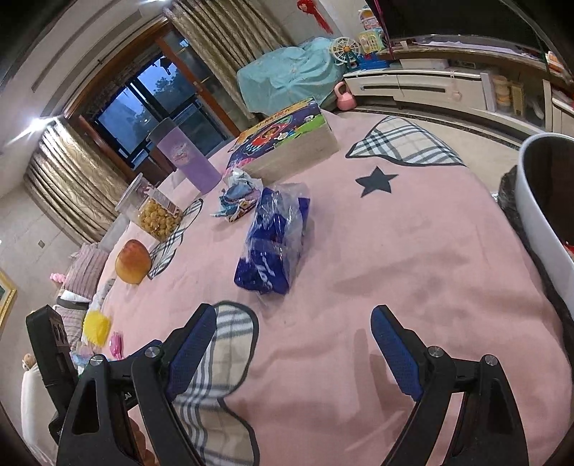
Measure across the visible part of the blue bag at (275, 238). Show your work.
Physical span ≈ 4.9 cm
Endpoints: (248, 231), (302, 246)
Span in pixels = sqrt((302 - 248)^2 + (246 - 231)^2) = 56 px
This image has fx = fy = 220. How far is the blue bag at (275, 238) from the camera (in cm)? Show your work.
Distance = focal length * physical span / span in pixels = 220 * 4.9 / 56 = 19.2 cm
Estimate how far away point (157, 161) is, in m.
3.10
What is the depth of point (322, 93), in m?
1.45
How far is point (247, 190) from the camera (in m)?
0.28
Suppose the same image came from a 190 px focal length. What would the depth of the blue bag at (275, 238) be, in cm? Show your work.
Distance = focal length * physical span / span in pixels = 190 * 4.9 / 56 = 16.6 cm
